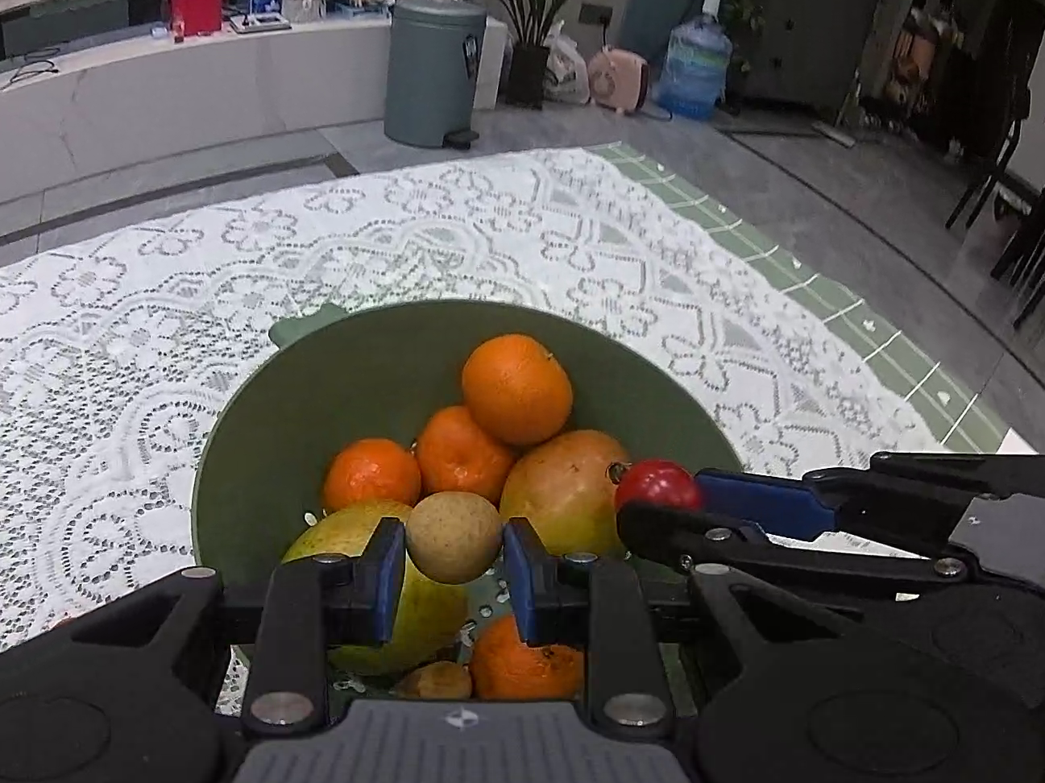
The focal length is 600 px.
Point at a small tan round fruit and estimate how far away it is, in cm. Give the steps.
Pixel: (455, 530)
Endpoints: (454, 491), (454, 584)
Apparent size = 584 - 491 = 93 px
Physical size ≈ 2.4 cm
Distance = focal length * physical size / apparent size = 600 * 2.4 / 93 = 15.5 cm
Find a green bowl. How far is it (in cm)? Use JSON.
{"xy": [366, 374], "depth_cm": 25.6}
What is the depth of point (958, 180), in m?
3.033
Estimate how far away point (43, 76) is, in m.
1.081
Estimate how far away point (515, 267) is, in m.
0.439
